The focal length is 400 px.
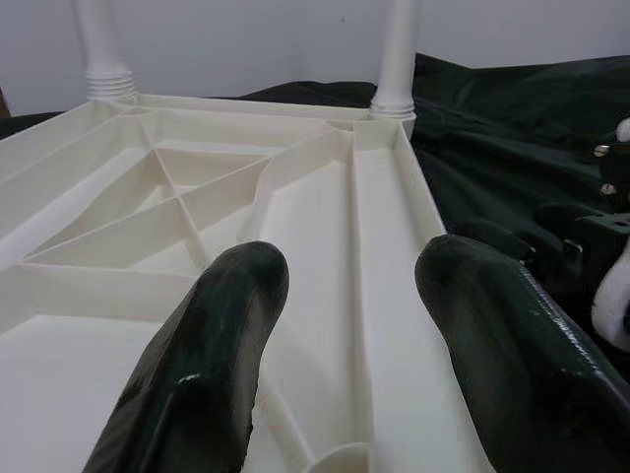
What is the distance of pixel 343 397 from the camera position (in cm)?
15.0

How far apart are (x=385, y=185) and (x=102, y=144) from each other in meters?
0.234

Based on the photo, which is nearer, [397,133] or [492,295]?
[492,295]

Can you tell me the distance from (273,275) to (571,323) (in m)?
0.058

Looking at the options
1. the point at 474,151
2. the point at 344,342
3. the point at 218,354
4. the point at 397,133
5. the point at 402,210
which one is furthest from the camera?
the point at 474,151

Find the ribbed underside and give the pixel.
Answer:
[127,207]

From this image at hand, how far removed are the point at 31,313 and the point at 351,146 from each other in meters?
0.277

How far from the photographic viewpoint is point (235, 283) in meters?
0.075

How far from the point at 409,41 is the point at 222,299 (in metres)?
0.407

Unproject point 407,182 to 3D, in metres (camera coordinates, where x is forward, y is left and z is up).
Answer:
(0.293, -0.065, 0.044)

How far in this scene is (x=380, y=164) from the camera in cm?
34.0

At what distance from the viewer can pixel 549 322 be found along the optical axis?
0.203ft

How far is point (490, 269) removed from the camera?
0.242ft

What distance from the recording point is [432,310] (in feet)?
0.312

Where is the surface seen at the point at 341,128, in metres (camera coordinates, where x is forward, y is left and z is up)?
(0.388, -0.023, 0.110)

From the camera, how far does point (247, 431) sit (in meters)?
0.074

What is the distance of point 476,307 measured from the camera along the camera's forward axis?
0.073 meters

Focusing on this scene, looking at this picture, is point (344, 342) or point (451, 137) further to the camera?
point (451, 137)
